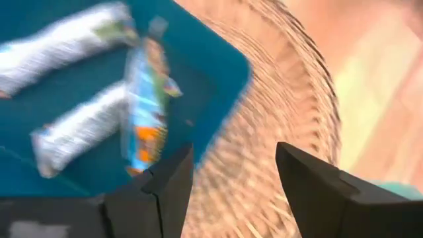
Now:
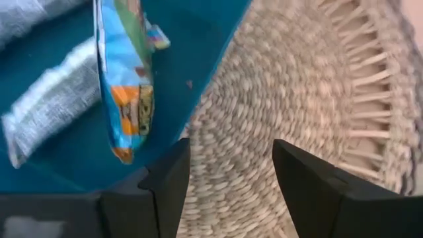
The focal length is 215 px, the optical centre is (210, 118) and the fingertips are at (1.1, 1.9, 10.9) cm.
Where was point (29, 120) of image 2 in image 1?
[61, 140]
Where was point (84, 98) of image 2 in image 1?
[108, 127]
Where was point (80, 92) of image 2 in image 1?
[106, 123]
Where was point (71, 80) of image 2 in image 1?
[101, 114]
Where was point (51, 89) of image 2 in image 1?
[84, 119]
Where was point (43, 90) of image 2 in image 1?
[78, 119]
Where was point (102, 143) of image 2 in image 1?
[117, 163]
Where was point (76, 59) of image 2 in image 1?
[107, 98]
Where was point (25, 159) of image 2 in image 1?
[56, 172]
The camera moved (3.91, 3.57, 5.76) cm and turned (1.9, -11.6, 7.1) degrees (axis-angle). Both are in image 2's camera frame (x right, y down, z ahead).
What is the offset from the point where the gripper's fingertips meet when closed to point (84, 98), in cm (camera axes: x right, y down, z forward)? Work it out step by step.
Same point in image 1: (108, 127)
Lens distortion: small
With the camera's turn undone = (108, 127) rotated by (-1.9, 11.6, -7.1) degrees = (159, 142)
Shift in x = 159 − 84 = 75 px
Pixels from centre = 159 − 210 = -51 px
Depth = (focal length × move right − pixels from centre × move ahead) ÷ shift = (215 × 3.91 − (-51) × 5.76) ÷ 75 = (840.65 − (-293.76)) ÷ 75 = 1134.41 ÷ 75 = 15.1 cm
Right of the camera ≈ -9.0 cm
Down from the camera ≈ -1.4 cm
Offset = (right, down, depth) − fingertips = (-9.0, -1.4, 15.1) − (1.1, 1.9, 10.9) = (-10.1, -3.3, 4.2) cm
If I closed now, would that point be between the fingertips? no
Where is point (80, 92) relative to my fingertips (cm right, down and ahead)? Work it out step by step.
Same point in image 1: (106, 123)
Lens distortion: small
With the camera's turn undone = (106, 123) rotated by (-1.9, 11.6, -7.1) degrees = (157, 139)
Shift in x = 157 − 80 = 77 px
Pixels from centre = 157 − 210 = -53 px
Depth = (focal length × move right − pixels from centre × move ahead) ÷ shift = (215 × 3.91 − (-53) × 5.76) ÷ 77 = (840.65 − (-305.28)) ÷ 77 = 1145.93 ÷ 77 = 14.9 cm
Right of the camera ≈ -9.2 cm
Down from the camera ≈ -1.8 cm
Offset = (right, down, depth) − fingertips = (-9.2, -1.8, 14.9) − (1.1, 1.9, 10.9) = (-10.3, -3.7, 4.0) cm
If I closed now, would that point be between the fingertips? no
